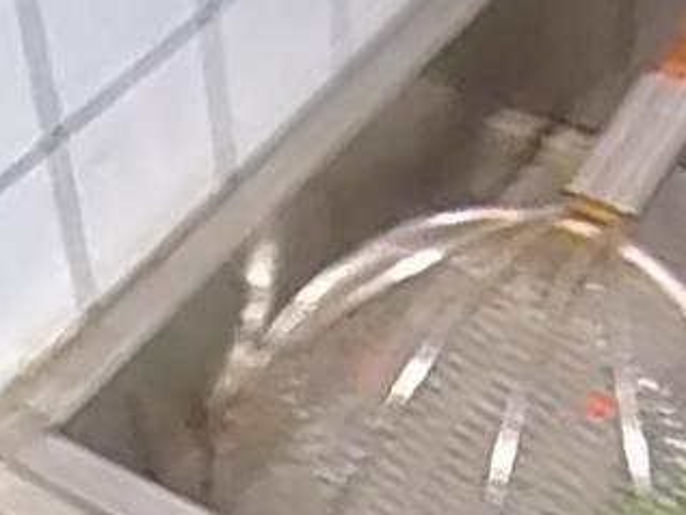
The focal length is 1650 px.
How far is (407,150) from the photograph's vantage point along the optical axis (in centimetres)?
96.3

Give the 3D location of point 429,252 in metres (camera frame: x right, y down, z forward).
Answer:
(0.040, -0.002, 0.757)

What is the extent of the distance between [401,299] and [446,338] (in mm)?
31

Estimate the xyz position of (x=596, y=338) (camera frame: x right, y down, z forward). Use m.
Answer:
(0.109, 0.035, 0.704)

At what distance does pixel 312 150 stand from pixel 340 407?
161 mm

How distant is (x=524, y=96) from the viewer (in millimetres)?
983

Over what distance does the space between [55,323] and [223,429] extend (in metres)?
0.114

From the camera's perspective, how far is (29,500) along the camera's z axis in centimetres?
66.1

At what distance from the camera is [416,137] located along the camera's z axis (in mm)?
974

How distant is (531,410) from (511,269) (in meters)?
0.071

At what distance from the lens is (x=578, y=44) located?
95.4 centimetres

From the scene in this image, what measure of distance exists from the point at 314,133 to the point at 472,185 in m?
0.197

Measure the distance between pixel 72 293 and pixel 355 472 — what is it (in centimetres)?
14.2

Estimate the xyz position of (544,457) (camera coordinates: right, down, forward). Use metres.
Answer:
(0.084, 0.084, 0.687)

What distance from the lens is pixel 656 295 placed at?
2.394ft

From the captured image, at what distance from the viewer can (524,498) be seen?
68.4 centimetres

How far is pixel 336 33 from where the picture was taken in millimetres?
814

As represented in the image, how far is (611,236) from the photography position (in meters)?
0.748
